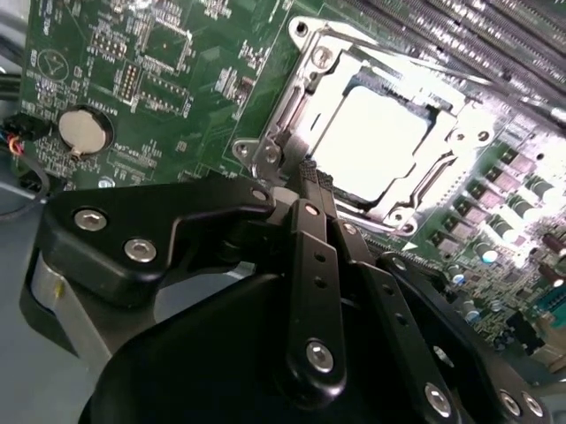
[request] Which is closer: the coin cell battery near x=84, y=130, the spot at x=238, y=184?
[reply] the spot at x=238, y=184
